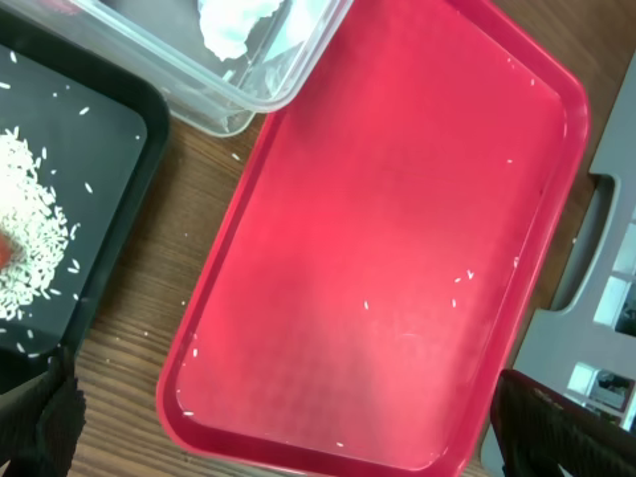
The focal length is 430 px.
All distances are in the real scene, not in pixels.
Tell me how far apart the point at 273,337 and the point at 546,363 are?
27.3 centimetres

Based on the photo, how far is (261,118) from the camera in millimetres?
304

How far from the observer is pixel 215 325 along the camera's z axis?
0.301m

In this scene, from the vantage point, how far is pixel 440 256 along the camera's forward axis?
0.384 m

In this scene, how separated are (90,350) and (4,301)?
5.9 cm

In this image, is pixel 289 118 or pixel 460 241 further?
pixel 460 241

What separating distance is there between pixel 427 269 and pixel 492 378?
5.11 inches

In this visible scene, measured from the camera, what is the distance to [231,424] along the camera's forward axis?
1.026 ft

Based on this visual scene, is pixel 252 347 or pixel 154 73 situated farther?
pixel 252 347

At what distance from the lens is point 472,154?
39.0 centimetres

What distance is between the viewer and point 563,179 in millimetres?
431

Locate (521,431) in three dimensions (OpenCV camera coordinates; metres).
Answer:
(0.040, 0.038, 0.086)

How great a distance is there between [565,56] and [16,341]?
0.524 m

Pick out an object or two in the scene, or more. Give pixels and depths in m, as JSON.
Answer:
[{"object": "red serving tray", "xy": [394, 265], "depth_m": 0.363}, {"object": "black tray", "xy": [114, 133], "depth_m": 0.261}]

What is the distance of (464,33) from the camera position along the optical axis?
0.374 metres

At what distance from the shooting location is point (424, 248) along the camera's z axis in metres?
0.376

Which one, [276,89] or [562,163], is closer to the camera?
[276,89]

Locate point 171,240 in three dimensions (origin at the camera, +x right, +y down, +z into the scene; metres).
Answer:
(-0.100, 0.001, 0.286)
